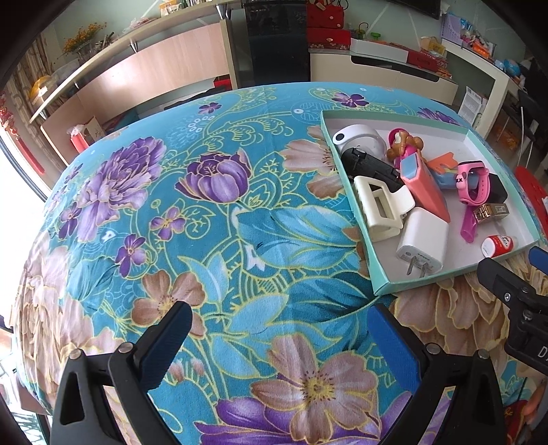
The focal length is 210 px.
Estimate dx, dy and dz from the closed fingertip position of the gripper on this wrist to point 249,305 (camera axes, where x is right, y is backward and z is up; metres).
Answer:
(-0.021, -0.019, -0.012)

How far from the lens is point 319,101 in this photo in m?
0.289

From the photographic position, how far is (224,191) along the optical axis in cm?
21.1

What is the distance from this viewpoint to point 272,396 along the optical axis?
0.377 ft

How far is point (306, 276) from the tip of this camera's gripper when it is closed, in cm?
3.5

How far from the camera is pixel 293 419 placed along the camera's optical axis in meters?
0.105

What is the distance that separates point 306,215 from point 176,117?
12.68 inches

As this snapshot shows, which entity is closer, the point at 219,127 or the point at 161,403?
the point at 161,403

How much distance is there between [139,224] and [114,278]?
0.066m

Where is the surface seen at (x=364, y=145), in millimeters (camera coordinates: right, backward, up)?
(88, -186, 98)

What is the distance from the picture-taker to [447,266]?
0.477 ft

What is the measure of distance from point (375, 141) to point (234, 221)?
163 mm

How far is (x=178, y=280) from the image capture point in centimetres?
16.3

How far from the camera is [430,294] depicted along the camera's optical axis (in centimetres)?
13.8

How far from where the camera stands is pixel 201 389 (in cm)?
11.8

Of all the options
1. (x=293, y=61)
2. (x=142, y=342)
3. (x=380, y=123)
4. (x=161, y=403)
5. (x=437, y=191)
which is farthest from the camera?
(x=293, y=61)

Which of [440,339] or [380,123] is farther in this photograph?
[380,123]

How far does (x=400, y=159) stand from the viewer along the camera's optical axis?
180 millimetres

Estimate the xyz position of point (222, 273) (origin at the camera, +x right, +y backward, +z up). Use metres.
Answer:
(-0.045, -0.164, -0.026)

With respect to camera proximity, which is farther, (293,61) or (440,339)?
(293,61)

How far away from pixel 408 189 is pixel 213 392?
0.718ft

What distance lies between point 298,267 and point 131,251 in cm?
16.7

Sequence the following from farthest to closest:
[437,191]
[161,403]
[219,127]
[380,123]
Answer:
[219,127]
[380,123]
[437,191]
[161,403]

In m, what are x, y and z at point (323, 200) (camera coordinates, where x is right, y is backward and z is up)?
(0.043, -0.192, 0.039)

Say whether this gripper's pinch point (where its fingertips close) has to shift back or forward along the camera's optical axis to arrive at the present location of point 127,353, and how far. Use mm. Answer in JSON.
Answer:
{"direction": "back", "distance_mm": 72}

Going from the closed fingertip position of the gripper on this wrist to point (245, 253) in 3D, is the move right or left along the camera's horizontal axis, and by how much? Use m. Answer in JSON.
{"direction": "left", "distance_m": 0.026}

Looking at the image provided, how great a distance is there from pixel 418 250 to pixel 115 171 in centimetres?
41.5
